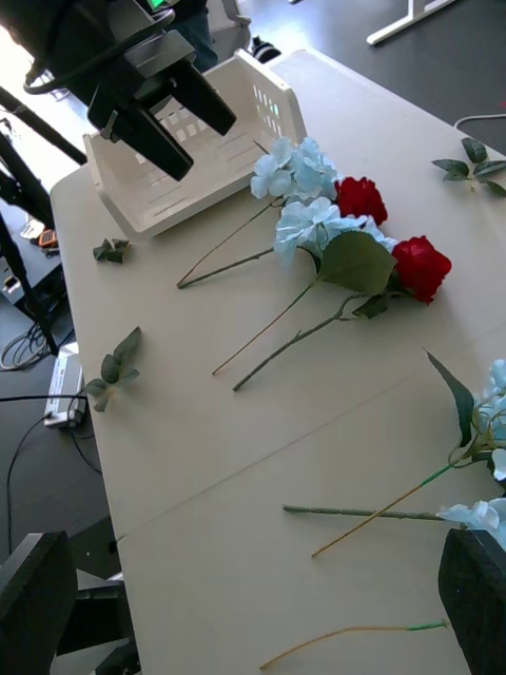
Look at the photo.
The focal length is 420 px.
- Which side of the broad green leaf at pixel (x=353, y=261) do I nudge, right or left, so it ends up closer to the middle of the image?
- Right.
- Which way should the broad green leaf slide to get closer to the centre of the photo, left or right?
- Left.
